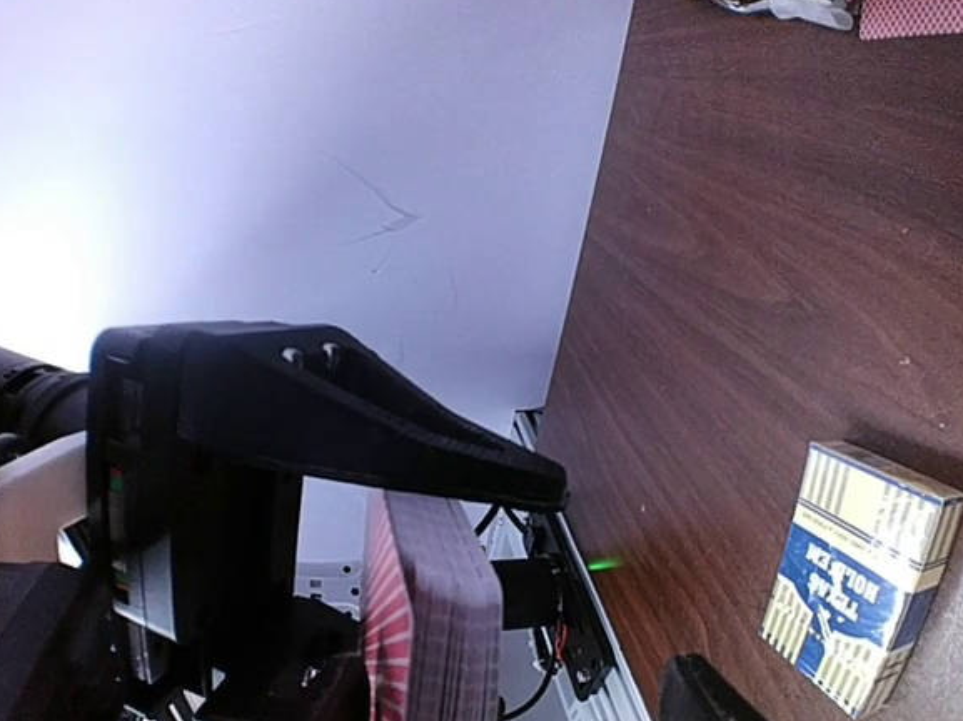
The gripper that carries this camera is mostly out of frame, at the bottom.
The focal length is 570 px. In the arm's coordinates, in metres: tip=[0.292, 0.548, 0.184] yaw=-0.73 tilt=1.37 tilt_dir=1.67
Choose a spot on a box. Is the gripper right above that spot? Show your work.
Box: at (873, 528)
Spot straight below the gripper: (515, 690)
Offset right in the picture: about -0.034 m, ignoring height (the point only appears right of the landing spot because of the viewpoint)
Offset up in the picture: about 0.026 m
Picture right, in the arm's axes = (cos(yaw), sin(yaw)) = (cos(-0.73), sin(-0.73)) = (0.745, -0.667)
Picture up, in the arm's axes = (-sin(yaw), cos(yaw)) = (0.667, 0.745)
Move = offset right * picture right + offset up * picture up = -0.034 * (0.745, -0.667) + 0.026 * (0.667, 0.745) = (-0.008, 0.042) m
Goal = tip + move = (0.292, 0.548) + (-0.008, 0.042) = (0.284, 0.590) m
Length of the move = sqrt((-0.008)^2 + 0.042^2) = 0.043 m
Lined up (within 0.02 m)? 0.043 >= 0.02, so no
